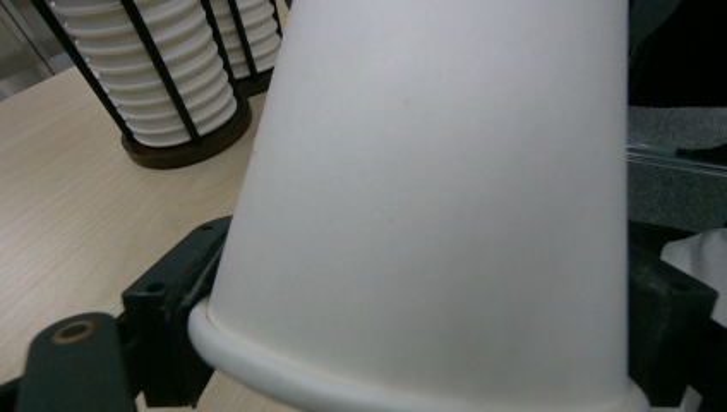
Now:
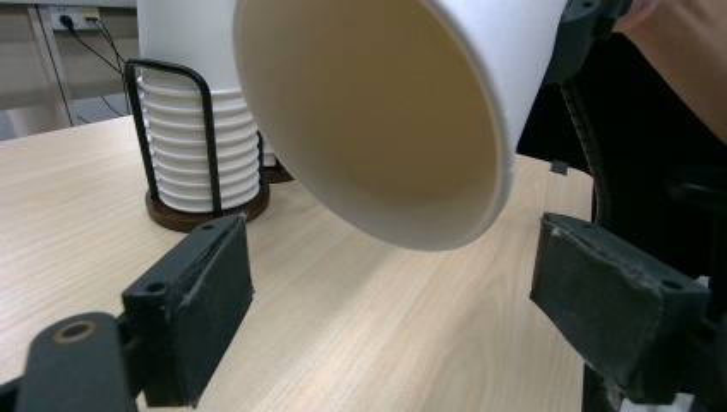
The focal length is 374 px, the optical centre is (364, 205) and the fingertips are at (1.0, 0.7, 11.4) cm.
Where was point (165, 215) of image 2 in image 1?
[145, 155]
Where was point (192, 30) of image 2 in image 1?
out of view
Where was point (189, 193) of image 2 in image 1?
[159, 125]
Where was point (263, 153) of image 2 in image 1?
[229, 63]
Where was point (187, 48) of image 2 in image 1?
out of view
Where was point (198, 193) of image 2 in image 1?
[168, 123]
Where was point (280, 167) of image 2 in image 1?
[256, 75]
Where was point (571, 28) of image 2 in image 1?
out of view
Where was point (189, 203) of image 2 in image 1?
[164, 137]
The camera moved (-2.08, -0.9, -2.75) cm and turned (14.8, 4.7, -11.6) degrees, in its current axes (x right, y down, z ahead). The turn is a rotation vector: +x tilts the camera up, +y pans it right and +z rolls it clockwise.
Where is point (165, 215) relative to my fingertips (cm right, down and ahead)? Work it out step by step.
In image 1: (145, 155)
Lens distortion: small
Without the rotation = (145, 155) rotated by (-14.8, -4.7, 11.6) degrees = (111, 204)
Shift in x = 111 − 165 = -54 px
Pixels from centre = 111 − 364 = -253 px
Depth = (focal length × move right − pixels from centre × move ahead) ÷ shift = (374 × (-2.08) − (-253) × (-2.75)) ÷ (-54) = (-777.92 − 695.75) ÷ (-54) = -1473.67 ÷ (-54) = 27.3 cm
Right of the camera = (x − centre x) × depth ÷ focal length = (165 − 364) × 27.3 ÷ 374 = -14.5 cm
Down from the camera = (y − centre y) × depth ÷ focal length = (215 − 205) × 27.3 ÷ 374 = 0.7 cm
Offset = (right, down, depth) − fingertips = (-14.5, 0.7, 27.3) − (1.0, 0.7, 11.4) = (-15.5, 0.0, 15.9) cm
Between the fingers? no
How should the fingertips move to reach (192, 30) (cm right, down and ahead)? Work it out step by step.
In image 1: out of view, so can't triangulate
Depth ≈ 22.7 cm
Right of the camera ≈ -10.5 cm
Down from the camera ≈ -10.8 cm
Offset = (right, down, depth) − fingertips = (-10.5, -10.8, 22.7) − (1.0, 0.7, 11.4) = (-11.5, -11.5, 11.3) cm
Between the fingers? no
